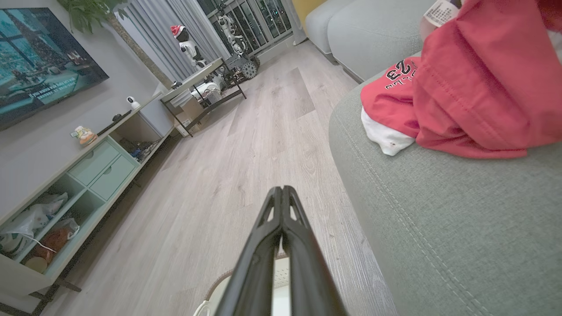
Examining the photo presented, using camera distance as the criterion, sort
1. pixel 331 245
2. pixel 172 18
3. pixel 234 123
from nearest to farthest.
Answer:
pixel 331 245 < pixel 234 123 < pixel 172 18

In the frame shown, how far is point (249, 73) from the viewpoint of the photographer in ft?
10.197

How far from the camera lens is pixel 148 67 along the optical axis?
2616 mm

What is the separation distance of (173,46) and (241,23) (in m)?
1.133

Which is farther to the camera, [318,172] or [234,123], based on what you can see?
[234,123]

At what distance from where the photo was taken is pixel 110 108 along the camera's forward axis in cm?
217.3

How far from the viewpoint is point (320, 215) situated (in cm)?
73.6

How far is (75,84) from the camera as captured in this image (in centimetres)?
188.3

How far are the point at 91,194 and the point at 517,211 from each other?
6.484ft

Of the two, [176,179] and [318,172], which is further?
[176,179]

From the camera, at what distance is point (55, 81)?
68.45 inches

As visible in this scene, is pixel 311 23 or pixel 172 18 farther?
pixel 172 18

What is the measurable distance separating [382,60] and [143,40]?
3537 mm

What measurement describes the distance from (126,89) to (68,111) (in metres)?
0.736

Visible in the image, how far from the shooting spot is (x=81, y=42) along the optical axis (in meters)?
2.170

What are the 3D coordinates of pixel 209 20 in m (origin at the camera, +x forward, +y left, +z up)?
(3.346, 1.104, 2.141)

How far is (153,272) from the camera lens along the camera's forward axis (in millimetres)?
956

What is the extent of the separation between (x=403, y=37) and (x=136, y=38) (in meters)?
3.537

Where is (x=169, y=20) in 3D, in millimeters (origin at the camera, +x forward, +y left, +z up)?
(3138, 1625, 2013)

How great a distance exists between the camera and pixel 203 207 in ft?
3.755

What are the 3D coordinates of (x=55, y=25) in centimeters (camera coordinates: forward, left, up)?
(191.7, 208.5, 123.6)

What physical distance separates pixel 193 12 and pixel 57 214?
10.279 ft

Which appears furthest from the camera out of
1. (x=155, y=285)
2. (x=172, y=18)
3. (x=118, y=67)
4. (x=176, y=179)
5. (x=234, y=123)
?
(x=172, y=18)
